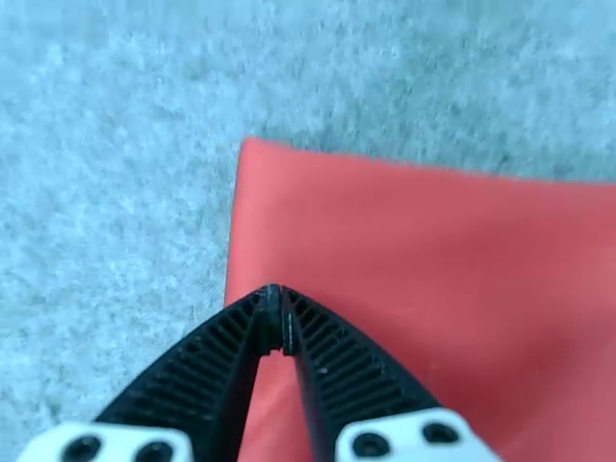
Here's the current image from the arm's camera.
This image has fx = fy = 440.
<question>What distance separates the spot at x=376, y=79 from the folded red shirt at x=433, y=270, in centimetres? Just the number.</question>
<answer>6.7</answer>
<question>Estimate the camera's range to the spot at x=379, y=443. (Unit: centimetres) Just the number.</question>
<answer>7.4</answer>
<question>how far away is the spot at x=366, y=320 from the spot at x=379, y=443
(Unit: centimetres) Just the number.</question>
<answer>6.3</answer>
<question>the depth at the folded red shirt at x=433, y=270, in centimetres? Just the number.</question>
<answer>13.6</answer>
